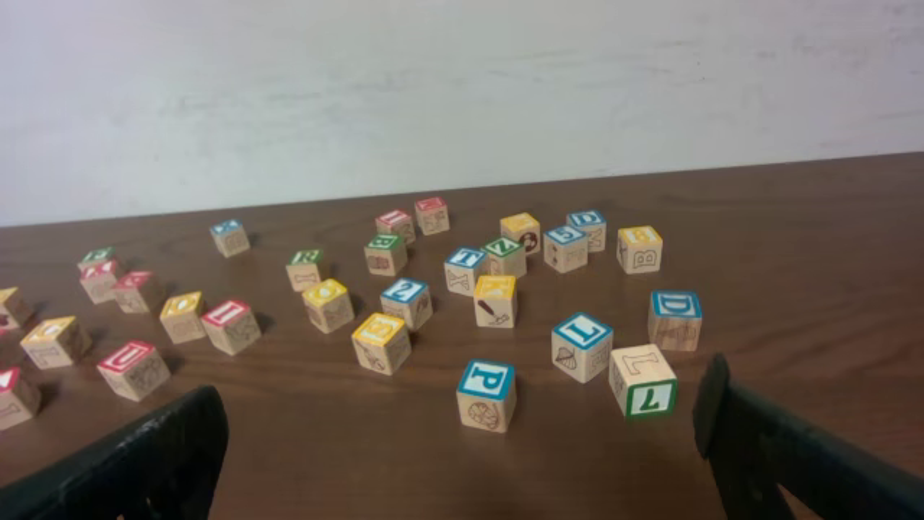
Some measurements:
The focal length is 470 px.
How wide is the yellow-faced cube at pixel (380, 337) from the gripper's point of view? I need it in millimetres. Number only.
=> 47
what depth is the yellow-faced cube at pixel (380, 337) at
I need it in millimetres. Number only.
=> 335
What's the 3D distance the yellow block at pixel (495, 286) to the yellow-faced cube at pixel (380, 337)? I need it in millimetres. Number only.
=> 98
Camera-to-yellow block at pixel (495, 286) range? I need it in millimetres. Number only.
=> 369
